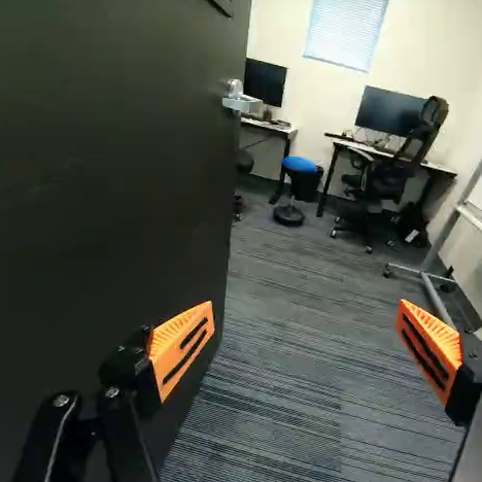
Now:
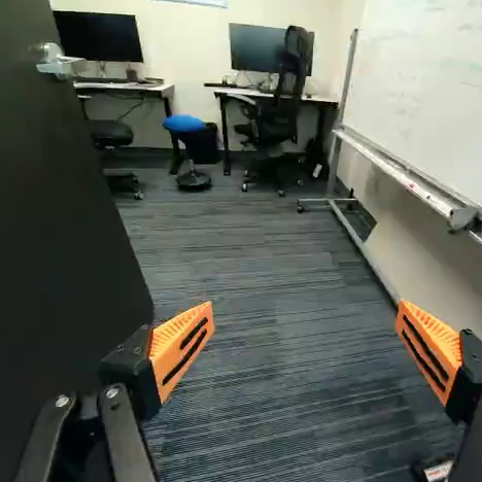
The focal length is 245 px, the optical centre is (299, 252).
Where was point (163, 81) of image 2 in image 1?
[290, 125]
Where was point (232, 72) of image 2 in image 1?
[354, 127]
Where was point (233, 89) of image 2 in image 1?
[350, 142]
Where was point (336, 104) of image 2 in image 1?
[452, 175]
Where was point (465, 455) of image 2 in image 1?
on the gripper
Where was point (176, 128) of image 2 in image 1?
[291, 167]
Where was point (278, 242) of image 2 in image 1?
[357, 305]
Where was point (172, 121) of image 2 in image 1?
[290, 160]
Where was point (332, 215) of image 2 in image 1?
[422, 291]
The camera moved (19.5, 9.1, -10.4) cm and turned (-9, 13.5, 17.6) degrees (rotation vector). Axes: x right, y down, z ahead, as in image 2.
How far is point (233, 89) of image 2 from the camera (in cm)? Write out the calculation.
Match in image 1: (350, 142)
Lens distortion: small
With the camera's turn undone = (350, 142) rotated by (9, -13.5, -17.6) degrees = (250, 91)
Disparity in x = 250 - 233 = 17 px
Pixels from centre = 250 - 299 = -49 px
Depth = (focal length · move right - pixels from centre · move ahead) / disparity = (245 · 19.5 - (-49) · (-10.4)) / 17 = (4777.5 - 509.6) / 17 = 4267.9 / 17 = 251.1 cm
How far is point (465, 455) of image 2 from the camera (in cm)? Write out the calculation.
Match in image 1: it moves with the camera, so can't triangulate
Estimated depth ≈ 8.1 cm
